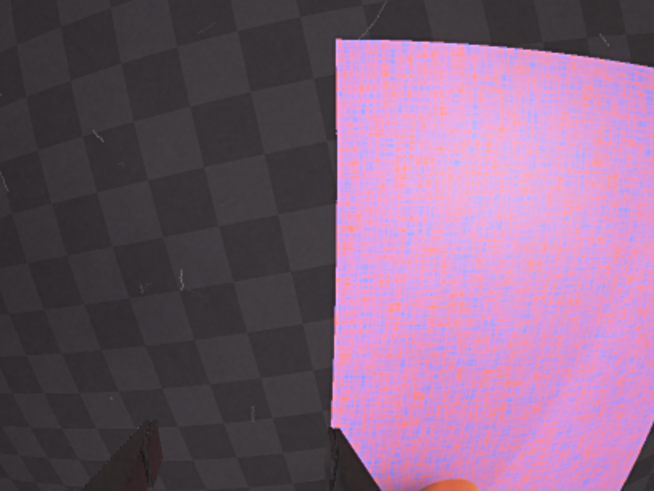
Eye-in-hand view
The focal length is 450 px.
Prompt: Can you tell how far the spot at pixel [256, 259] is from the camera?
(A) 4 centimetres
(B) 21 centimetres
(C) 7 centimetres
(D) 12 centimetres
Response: (B) 21 centimetres

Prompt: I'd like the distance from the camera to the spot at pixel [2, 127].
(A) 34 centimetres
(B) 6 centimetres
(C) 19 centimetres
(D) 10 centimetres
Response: (C) 19 centimetres

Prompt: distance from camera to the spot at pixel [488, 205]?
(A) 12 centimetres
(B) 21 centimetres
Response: (B) 21 centimetres

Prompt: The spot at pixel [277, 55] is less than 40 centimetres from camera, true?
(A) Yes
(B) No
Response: (A) Yes

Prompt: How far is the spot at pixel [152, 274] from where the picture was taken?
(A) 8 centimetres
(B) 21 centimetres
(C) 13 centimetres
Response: (B) 21 centimetres

